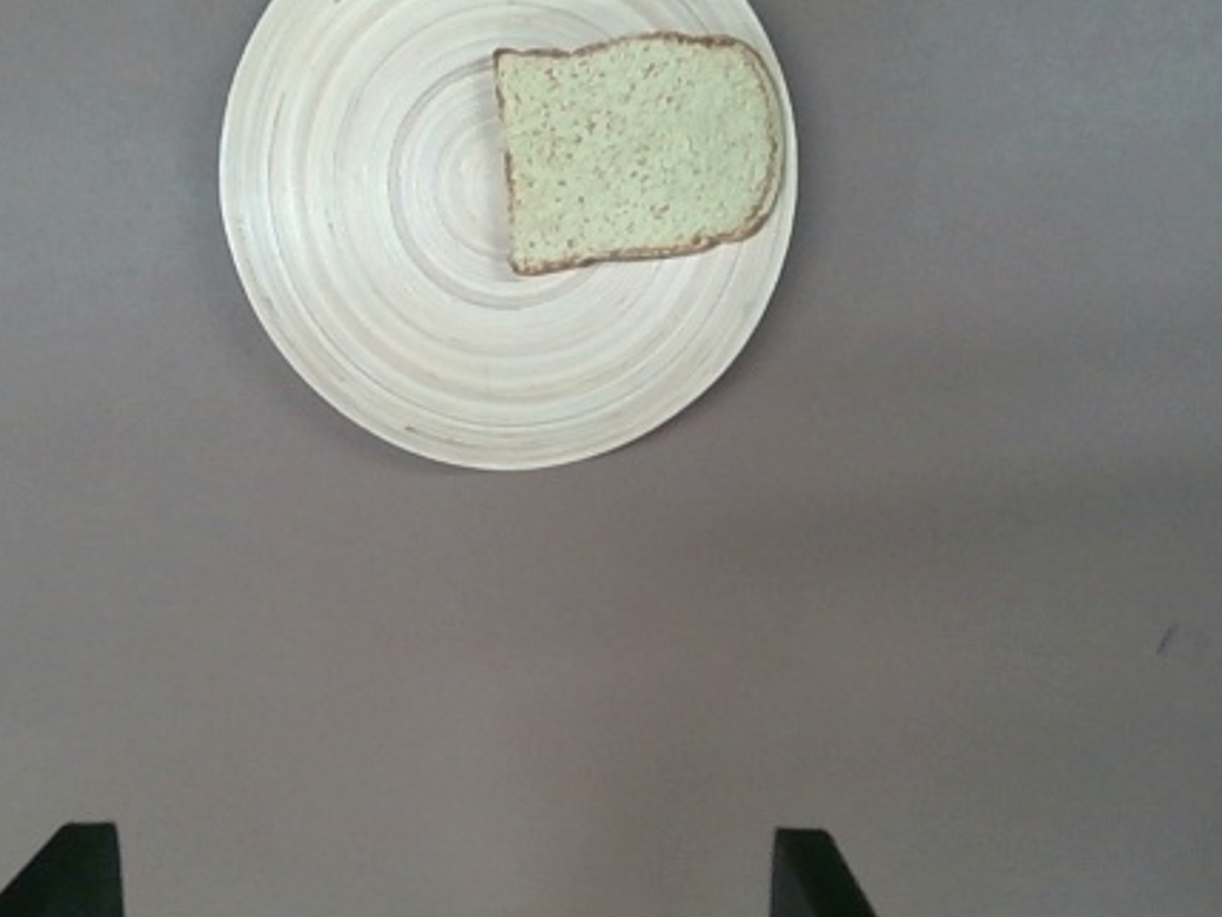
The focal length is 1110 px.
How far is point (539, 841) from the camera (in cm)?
68.9
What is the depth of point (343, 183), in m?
0.603
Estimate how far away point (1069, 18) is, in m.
0.581
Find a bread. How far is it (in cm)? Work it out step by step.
Position in the image: (642, 138)
Edge pixels: (508, 163), (783, 132)
Span in the image = sqrt((783 - 508)^2 + (163 - 132)^2) = 277 px
True span ≈ 14.3 cm
Depth = focal length * true span / span in the image = 1110 * 14.3 / 277 = 57.3 cm
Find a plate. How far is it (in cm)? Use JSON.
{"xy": [366, 177], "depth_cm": 60.5}
